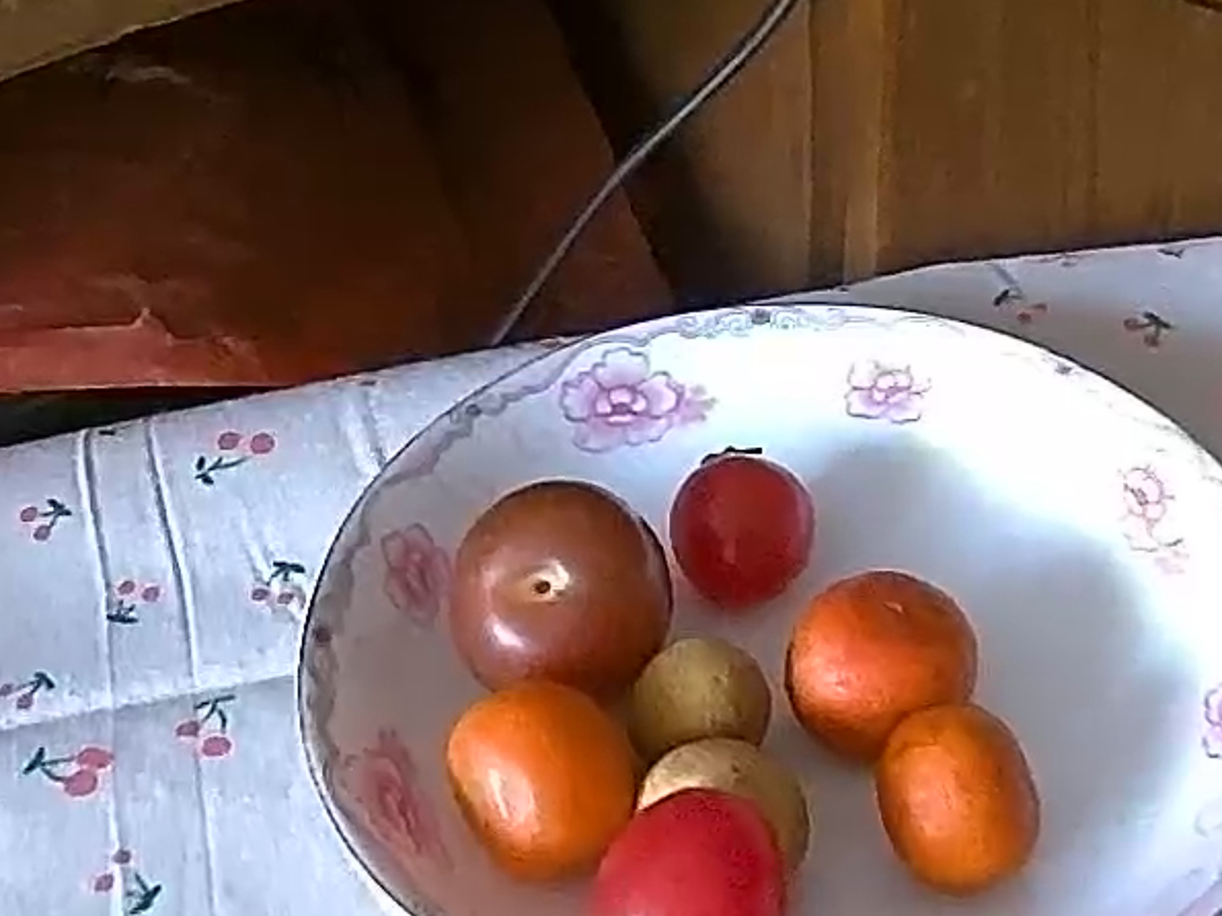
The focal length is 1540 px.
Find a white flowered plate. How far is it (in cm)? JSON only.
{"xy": [1155, 485], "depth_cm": 28.0}
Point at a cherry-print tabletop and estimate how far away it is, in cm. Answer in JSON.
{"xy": [66, 752], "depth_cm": 30.2}
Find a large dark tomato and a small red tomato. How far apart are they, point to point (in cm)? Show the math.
Large dark tomato: at (559, 588), depth ≈ 26.4 cm
Small red tomato: at (738, 526), depth ≈ 28.9 cm
Gap across the image ≈ 3.9 cm
Depth gap = 28.9 - 26.4 = 2.5 cm
Total distance = √(gap across the image² + depth gap²) = √(3.9² + 2.5²) = 4.6 cm
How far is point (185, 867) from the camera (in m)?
0.281
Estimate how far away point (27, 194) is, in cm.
36.7
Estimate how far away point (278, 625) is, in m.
0.319
